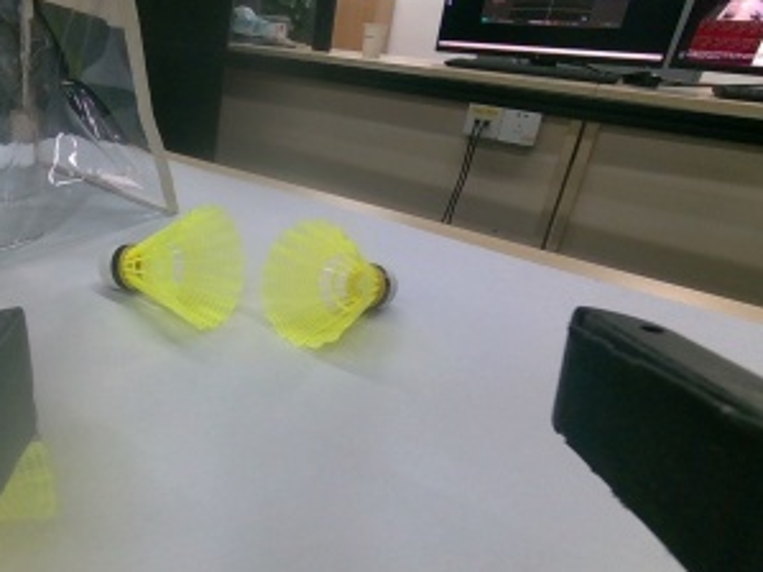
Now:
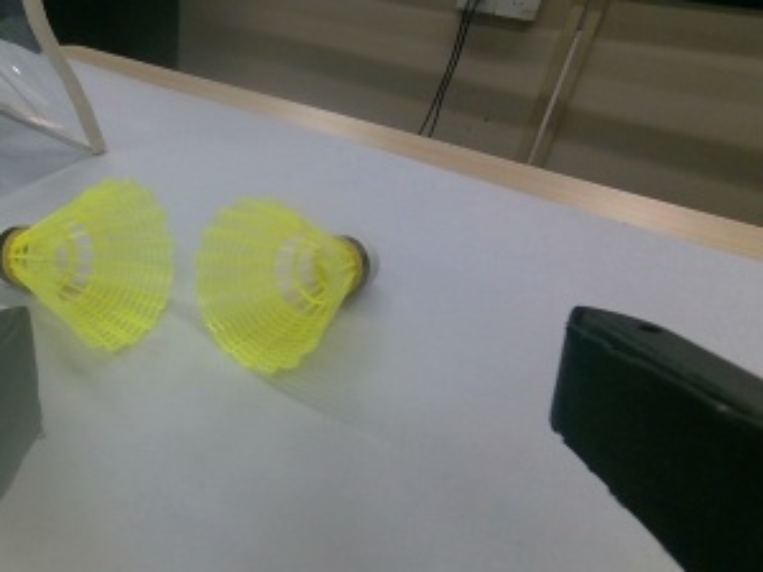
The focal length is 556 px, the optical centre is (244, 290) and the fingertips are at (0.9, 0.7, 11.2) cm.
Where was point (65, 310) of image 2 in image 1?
[167, 297]
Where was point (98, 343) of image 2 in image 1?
[189, 324]
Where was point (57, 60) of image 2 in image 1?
[154, 139]
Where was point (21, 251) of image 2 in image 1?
[135, 259]
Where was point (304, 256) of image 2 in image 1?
[341, 277]
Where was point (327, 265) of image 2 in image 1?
[358, 285]
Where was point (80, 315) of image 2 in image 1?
[175, 305]
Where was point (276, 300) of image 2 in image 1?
[319, 306]
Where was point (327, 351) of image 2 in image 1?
[359, 341]
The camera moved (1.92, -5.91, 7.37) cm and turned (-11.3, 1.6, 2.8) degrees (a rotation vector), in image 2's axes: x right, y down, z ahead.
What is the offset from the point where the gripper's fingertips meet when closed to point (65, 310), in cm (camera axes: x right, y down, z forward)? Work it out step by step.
Match in image 1: (167, 297)
Lens distortion: small
Without the rotation = (167, 297) rotated by (11.3, -1.6, -2.8) degrees = (147, 190)
Shift in y = 190 - 310 = -120 px
Pixels from centre = 190 - 290 = -100 px
Depth = (focal length · move down - pixels from centre · move ahead) / shift = (556 · (-5.91) - (-100) · 7.37) / (-120) = (-3285.96 - (-737)) / (-120) = -2548.96 / (-120) = 21.2 cm
Right of the camera = (x - centre x) · depth / focal length = (65 - 244) · 21.2 / 556 = -6.8 cm
Down from the camera = (y - centre y) · depth / focal length = (310 - 290) · 21.2 / 556 = 0.8 cm
From the fingertips = (right, down, depth) - fingertips = (-6.8, 0.8, 21.2) - (0.9, 0.7, 11.2) = (-7.7, 0.1, 10.0) cm
Would closing now pinch that exact spot? no
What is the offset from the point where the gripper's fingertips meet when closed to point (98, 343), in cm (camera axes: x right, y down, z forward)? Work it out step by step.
Match in image 1: (189, 324)
Lens distortion: small
Without the rotation = (189, 324) rotated by (11.3, -1.6, -2.8) degrees = (172, 217)
Shift in y = 217 - 343 = -126 px
Pixels from centre = 217 - 290 = -73 px
Depth = (focal length · move down - pixels from centre · move ahead) / shift = (556 · (-5.91) - (-73) · 7.37) / (-126) = (-3285.96 - (-538.01)) / (-126) = -2747.95 / (-126) = 21.8 cm
Right of the camera = (x - centre x) · depth / focal length = (98 - 244) · 21.8 / 556 = -5.7 cm
Down from the camera = (y - centre y) · depth / focal length = (343 - 290) · 21.8 / 556 = 2.1 cm
From the fingertips = (right, down, depth) - fingertips = (-5.7, 2.1, 21.8) - (0.9, 0.7, 11.2) = (-6.6, 1.4, 10.6) cm
Would closing now pinch that exact spot? no
